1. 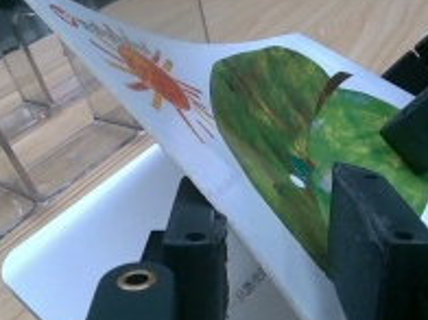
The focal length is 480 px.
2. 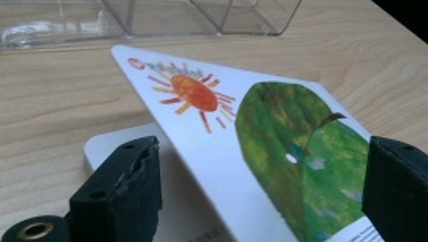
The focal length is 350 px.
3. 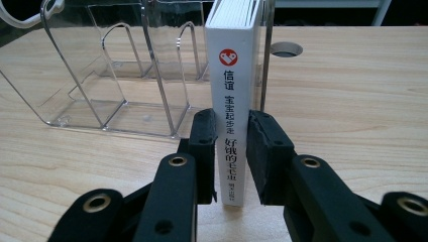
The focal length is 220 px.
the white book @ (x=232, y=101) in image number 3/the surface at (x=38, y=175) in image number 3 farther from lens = the surface at (x=38, y=175) in image number 3
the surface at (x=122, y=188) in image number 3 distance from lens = 184 mm
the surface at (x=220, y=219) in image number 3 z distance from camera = 159 mm
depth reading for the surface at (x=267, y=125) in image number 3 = 89 mm
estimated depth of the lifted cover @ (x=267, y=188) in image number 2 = 129 mm
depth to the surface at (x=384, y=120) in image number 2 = 290 mm
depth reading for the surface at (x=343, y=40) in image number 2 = 385 mm
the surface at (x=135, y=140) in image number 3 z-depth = 223 mm
